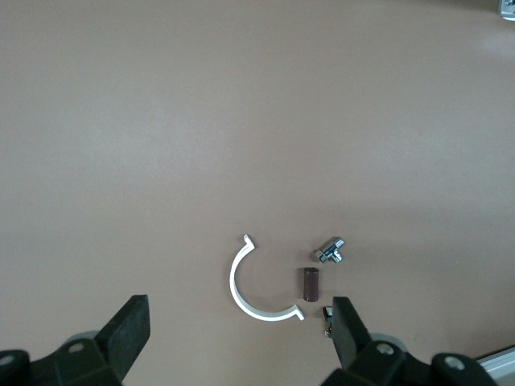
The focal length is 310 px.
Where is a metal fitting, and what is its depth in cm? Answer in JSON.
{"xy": [330, 252], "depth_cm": 60.5}
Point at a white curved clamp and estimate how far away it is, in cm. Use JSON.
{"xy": [294, 311], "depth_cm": 61.3}
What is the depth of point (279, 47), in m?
0.59
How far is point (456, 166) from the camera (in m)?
0.61
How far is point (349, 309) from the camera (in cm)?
13.3
